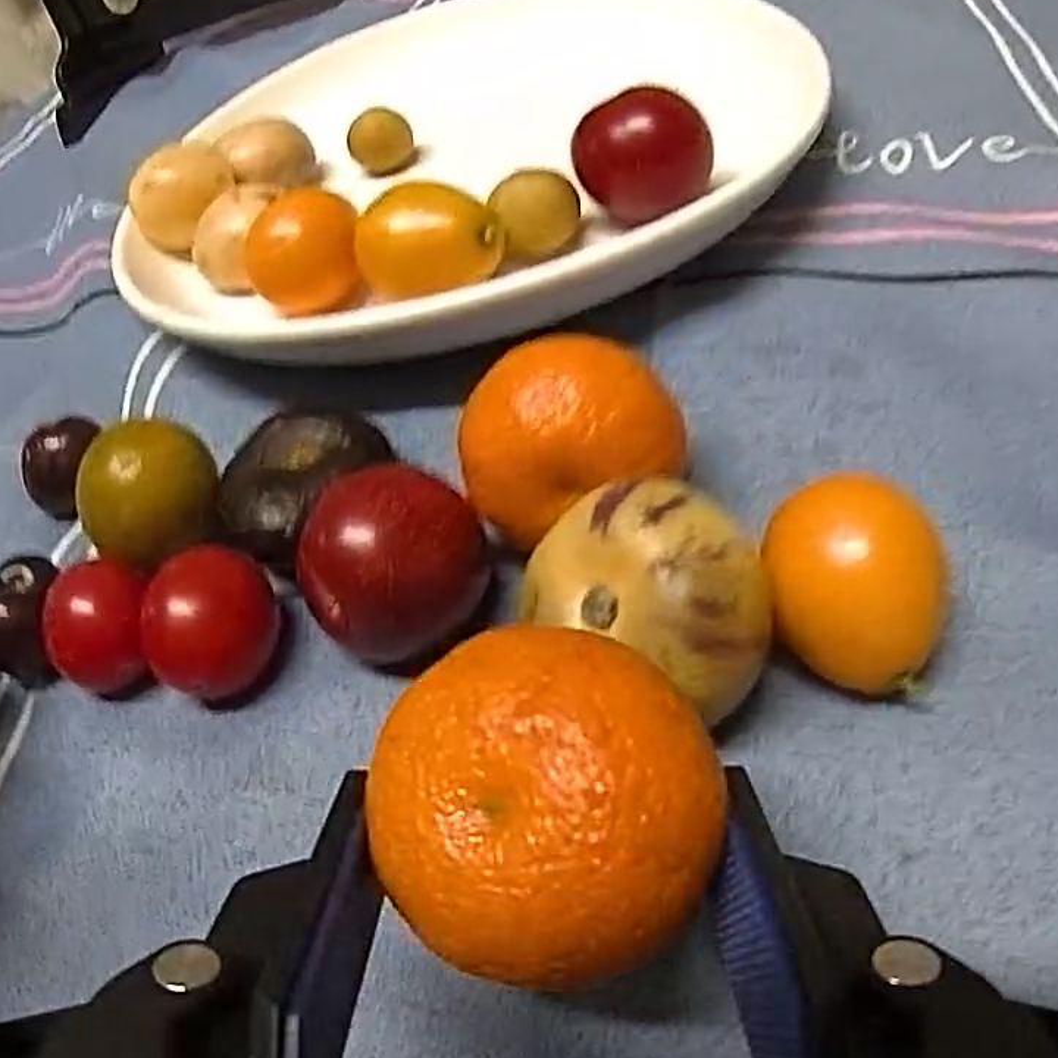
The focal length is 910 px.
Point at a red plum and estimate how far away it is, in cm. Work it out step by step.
Pixel: (396, 563)
Endpoints: (313, 614), (474, 511)
Size in the image = √((474 - 313)² + (614 - 511)²) = 191 px
Actual size ≈ 3.7 cm
Depth = focal length × actual size / size in the image = 910 × 3.7 / 191 = 17.6 cm
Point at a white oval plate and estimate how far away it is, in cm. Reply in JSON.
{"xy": [710, 34], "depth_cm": 30.5}
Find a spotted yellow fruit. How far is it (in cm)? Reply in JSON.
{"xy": [654, 591], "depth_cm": 14.3}
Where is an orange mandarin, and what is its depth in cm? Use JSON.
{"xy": [547, 805], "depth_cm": 9.6}
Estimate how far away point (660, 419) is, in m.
0.171
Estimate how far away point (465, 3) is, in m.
0.356
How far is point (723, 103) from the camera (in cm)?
29.1
